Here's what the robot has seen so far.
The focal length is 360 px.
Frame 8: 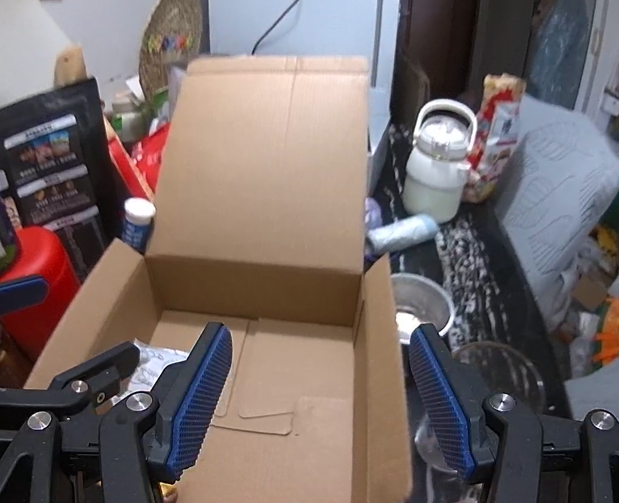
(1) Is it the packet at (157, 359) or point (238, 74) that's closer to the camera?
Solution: the packet at (157, 359)
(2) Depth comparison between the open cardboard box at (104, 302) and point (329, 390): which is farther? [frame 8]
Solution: point (329, 390)
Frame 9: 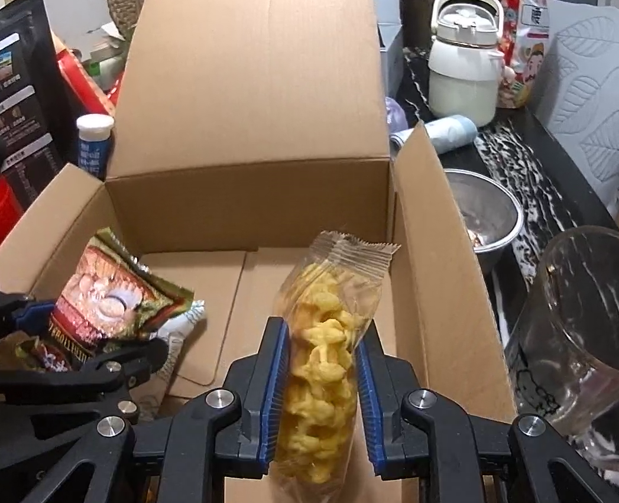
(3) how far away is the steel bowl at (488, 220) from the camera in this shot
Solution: 27.3 centimeters
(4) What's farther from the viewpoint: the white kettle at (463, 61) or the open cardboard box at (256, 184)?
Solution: the white kettle
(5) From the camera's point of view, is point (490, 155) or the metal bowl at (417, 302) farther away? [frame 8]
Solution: point (490, 155)
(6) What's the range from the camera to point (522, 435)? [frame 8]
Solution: 6.4 centimeters
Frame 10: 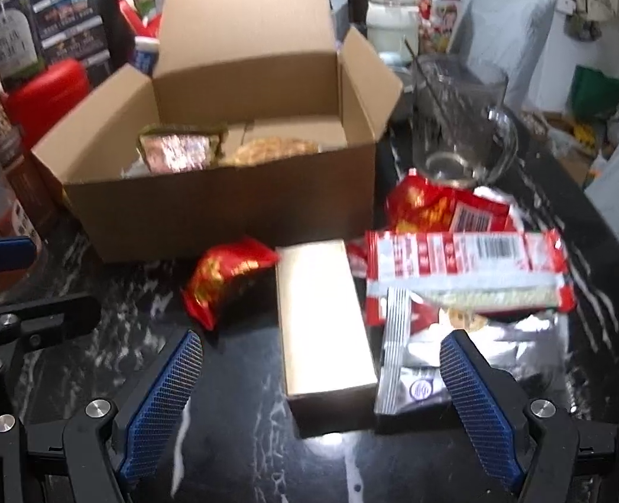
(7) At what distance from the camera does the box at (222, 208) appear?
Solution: 24.2 centimeters
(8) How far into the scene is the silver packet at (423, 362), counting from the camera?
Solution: 17.1 centimeters
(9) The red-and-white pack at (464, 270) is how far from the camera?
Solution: 20.4 centimeters
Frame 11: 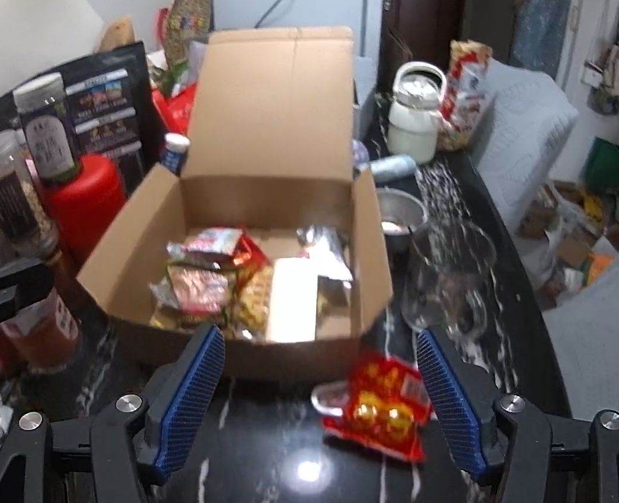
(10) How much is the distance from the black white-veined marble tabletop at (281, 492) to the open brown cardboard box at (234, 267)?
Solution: 22.3 centimeters
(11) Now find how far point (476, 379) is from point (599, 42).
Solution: 212.6 centimeters
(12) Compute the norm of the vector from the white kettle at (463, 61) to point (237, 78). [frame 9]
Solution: 28.2 centimeters
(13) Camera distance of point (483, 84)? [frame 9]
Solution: 38.2 centimeters
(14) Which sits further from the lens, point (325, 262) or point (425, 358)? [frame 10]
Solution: point (325, 262)
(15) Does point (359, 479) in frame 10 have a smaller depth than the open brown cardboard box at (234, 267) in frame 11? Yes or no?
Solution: yes
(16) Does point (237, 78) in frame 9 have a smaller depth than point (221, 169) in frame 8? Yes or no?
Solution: yes
